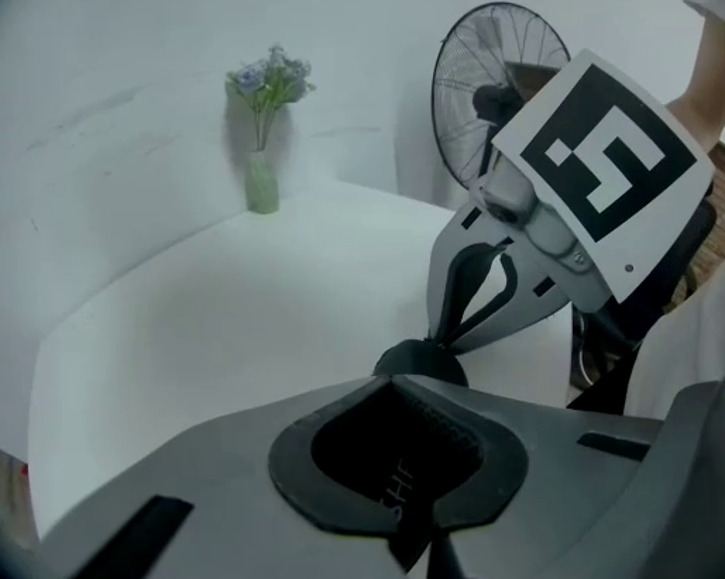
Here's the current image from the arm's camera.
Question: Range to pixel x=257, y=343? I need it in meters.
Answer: Its depth is about 0.203 meters.

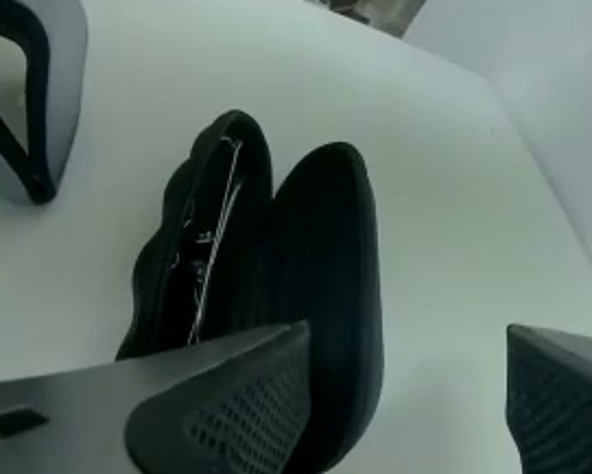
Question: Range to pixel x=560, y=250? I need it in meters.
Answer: Its depth is about 0.279 meters.

